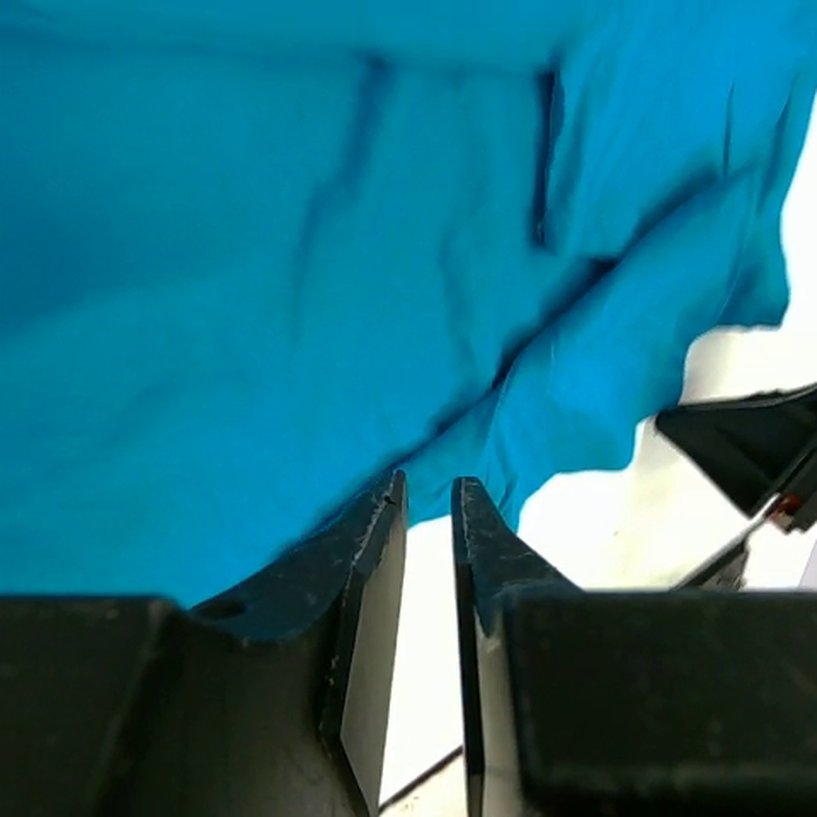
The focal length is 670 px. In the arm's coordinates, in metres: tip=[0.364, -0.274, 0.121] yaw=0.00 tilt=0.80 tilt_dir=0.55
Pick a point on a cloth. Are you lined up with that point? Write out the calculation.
Cloth: at (257, 254)
Where the gripper would land if it went straight down: (235, 356)
Offset right in the image ≈ 0.011 m
Offset up in the image ≈ 0.031 m
Image right, in the arm's axes = (cos(yaw), sin(yaw)) = (cos(0.00), sin(0.00)) = (1.000, 0.000)
Image up, in the arm's axes = (-sin(yaw), cos(yaw)) = (0.000, 1.000)
Move = offset right × image right + offset up × image up = 0.011 × (1.000, 0.000) + 0.031 × (0.000, 1.000) = (0.011, 0.031) m
Target = tip + move = (0.364, -0.274) + (0.011, 0.031) = (0.375, -0.243) m
Length of the move = √(0.011² + 0.031²) = 0.033 m
Lined up (within 0.02 m)? 0.033 ≥ 0.02, so no
